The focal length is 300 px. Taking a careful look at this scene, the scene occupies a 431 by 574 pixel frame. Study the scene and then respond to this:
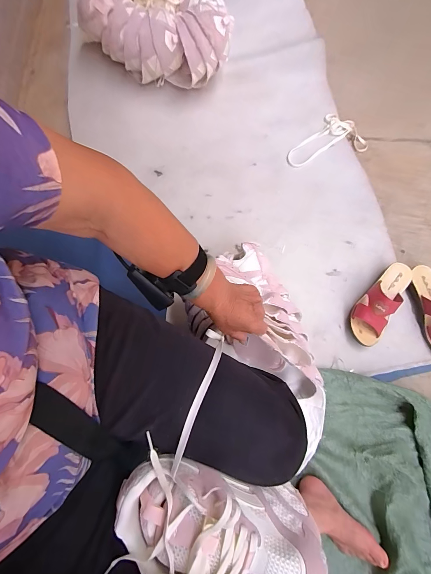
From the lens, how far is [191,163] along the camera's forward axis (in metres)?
0.880

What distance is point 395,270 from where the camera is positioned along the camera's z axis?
73.8cm

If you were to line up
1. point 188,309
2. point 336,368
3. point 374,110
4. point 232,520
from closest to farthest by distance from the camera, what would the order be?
point 232,520
point 188,309
point 336,368
point 374,110

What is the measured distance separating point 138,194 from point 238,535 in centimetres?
34.5

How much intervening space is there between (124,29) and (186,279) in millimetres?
840

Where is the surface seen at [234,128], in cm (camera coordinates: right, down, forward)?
(5.6, -47.6, 92.6)

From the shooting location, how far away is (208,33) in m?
0.803

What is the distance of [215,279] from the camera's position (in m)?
0.393

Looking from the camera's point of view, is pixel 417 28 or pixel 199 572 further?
pixel 417 28

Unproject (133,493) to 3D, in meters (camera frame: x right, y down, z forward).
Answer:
(-0.087, 0.218, 0.299)

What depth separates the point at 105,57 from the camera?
0.959 meters

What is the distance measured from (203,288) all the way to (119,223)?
132 mm

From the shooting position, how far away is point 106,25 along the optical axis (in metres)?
0.839

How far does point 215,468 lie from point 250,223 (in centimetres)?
64.0

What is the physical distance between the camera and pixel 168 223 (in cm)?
31.7

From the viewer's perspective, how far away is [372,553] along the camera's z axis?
55.7 centimetres

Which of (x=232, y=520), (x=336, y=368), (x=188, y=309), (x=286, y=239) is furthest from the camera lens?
(x=286, y=239)

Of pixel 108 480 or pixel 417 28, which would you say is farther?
pixel 417 28

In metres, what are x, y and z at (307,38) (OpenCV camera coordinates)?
(0.295, -0.788, 0.990)

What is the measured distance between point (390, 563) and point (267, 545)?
50.3cm

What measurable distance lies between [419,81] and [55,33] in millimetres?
1176

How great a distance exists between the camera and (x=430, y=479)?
627mm

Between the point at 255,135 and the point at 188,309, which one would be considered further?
the point at 255,135
